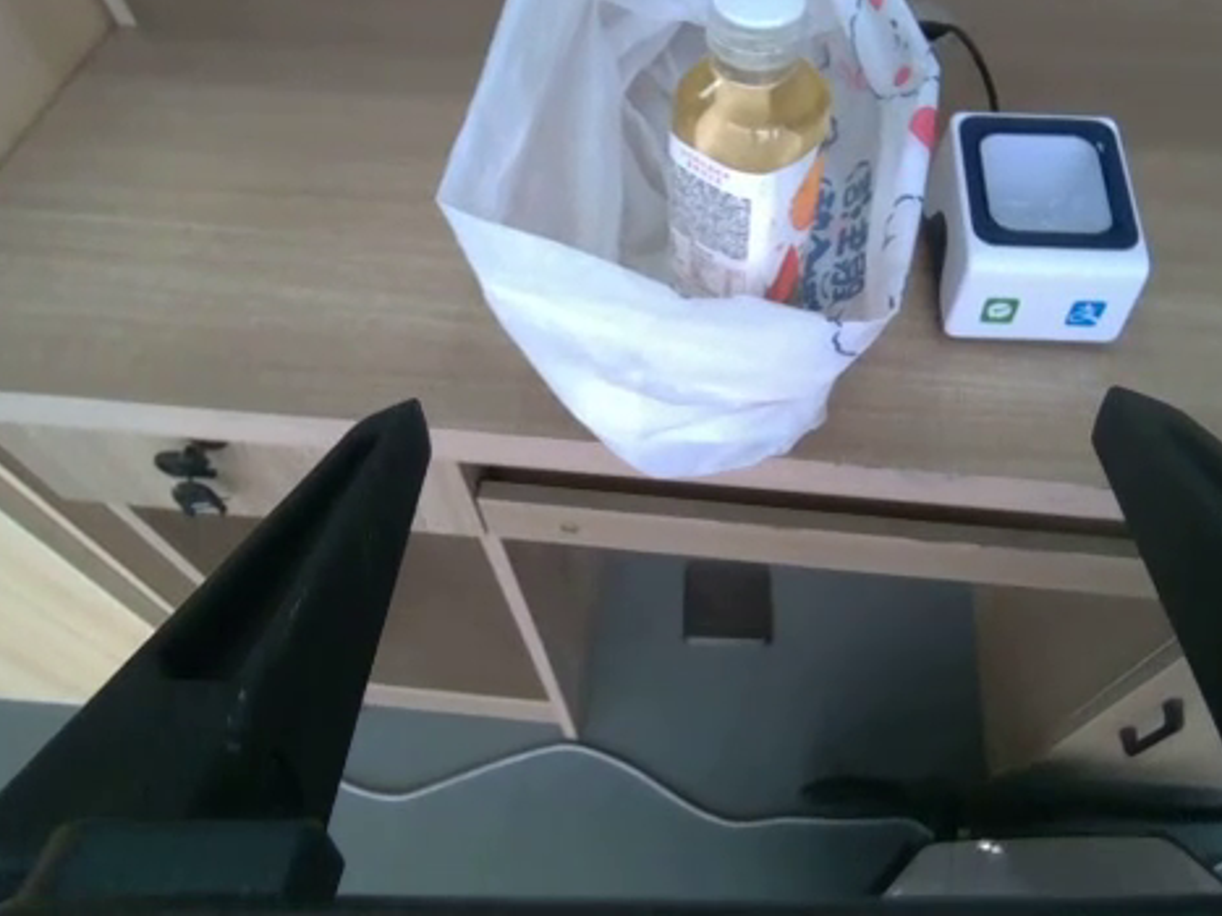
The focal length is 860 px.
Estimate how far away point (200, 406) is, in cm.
43.7
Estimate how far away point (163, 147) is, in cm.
55.2
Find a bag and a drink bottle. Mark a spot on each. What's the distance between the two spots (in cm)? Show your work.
Bag: at (655, 341), depth ≈ 36.9 cm
Drink bottle: at (741, 132), depth ≈ 34.8 cm
Gap in the image plane ≈ 9.0 cm
Depth gap = 36.9 - 34.8 = 2.1 cm
Total distance = √(gap in the image plane² + depth gap²) = √(9.0² + 2.1²) = 9.2 cm
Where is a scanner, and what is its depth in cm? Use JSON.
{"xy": [1042, 223], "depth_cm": 43.9}
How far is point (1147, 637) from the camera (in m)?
0.695
